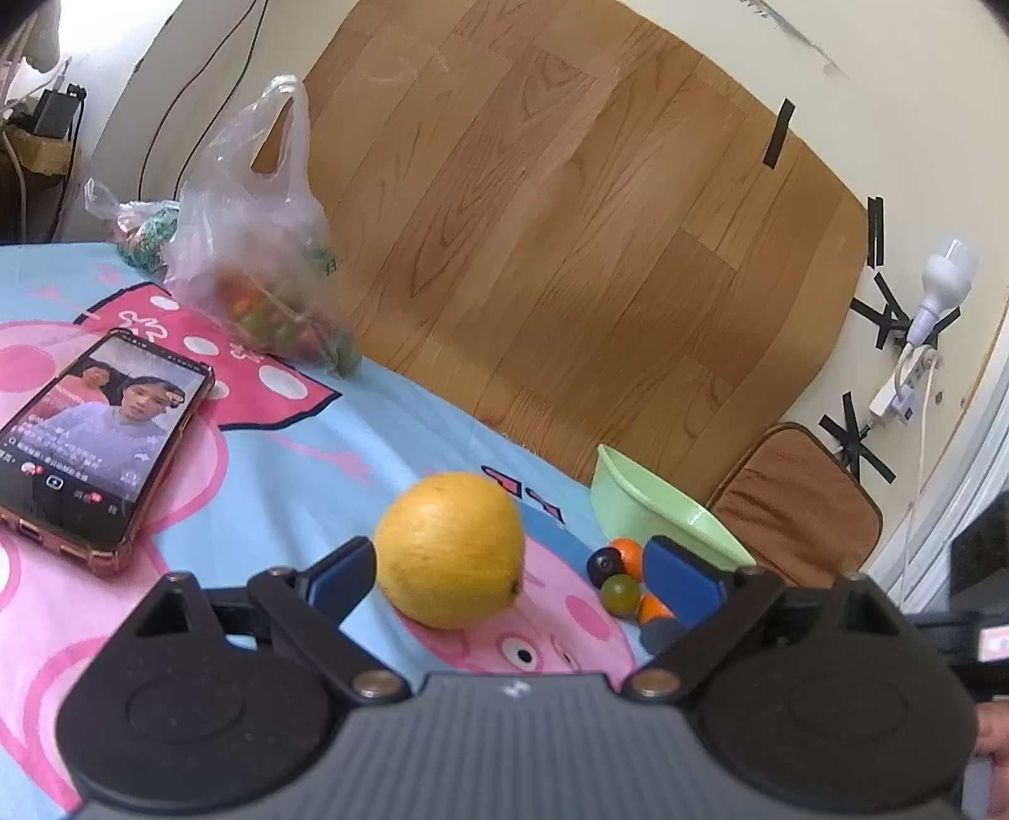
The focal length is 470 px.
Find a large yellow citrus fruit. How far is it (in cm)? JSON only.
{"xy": [451, 549], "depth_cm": 15.8}
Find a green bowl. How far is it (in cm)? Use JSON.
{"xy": [656, 511], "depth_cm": 37.4}
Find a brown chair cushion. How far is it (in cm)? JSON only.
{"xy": [801, 505], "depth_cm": 58.4}
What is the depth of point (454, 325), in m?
0.526
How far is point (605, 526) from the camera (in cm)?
41.2
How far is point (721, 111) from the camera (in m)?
0.432
